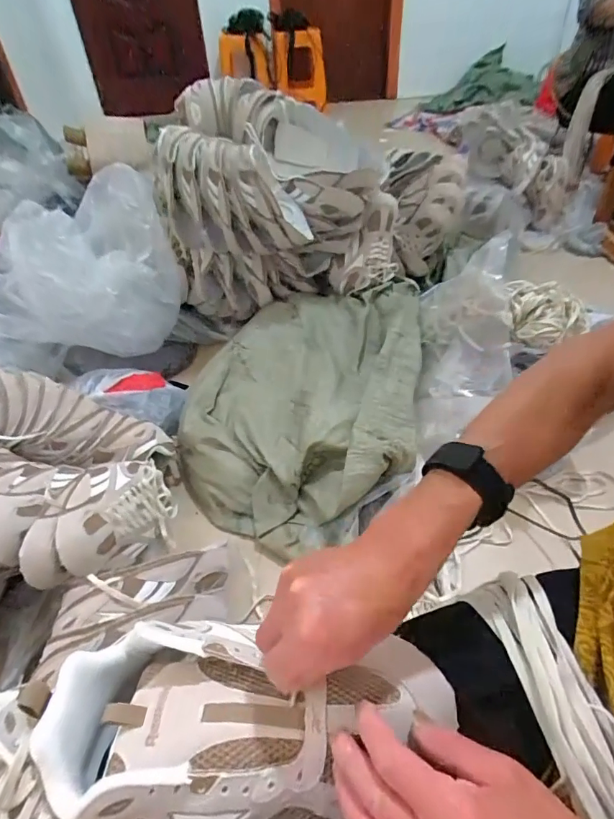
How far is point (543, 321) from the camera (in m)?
0.868
